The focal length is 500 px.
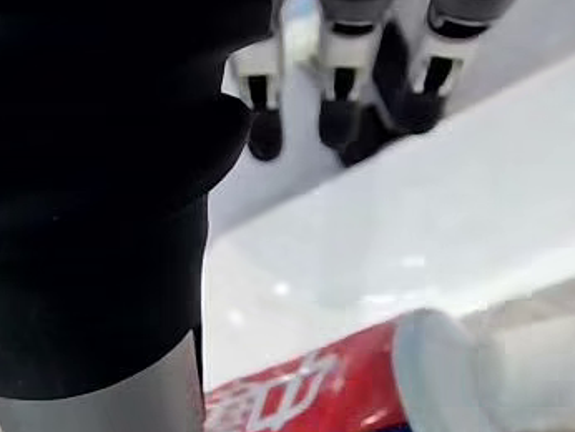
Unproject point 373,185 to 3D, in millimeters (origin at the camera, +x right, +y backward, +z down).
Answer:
(75, -431, -27)

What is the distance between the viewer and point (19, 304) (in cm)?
5.9

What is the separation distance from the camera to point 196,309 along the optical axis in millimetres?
75

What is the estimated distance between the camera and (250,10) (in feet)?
0.187

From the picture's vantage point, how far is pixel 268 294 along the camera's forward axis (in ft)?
1.502

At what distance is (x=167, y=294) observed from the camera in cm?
6.6

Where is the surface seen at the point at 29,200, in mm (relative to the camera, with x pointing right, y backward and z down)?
(-26, -52, -2)

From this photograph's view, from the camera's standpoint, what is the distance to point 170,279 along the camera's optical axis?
66mm

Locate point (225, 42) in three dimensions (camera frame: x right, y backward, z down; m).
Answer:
(-0.007, -0.056, -0.020)

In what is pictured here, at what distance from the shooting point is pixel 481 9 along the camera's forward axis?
10.5 cm

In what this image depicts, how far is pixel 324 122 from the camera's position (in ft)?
0.599

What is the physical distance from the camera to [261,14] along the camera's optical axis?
5.9 centimetres
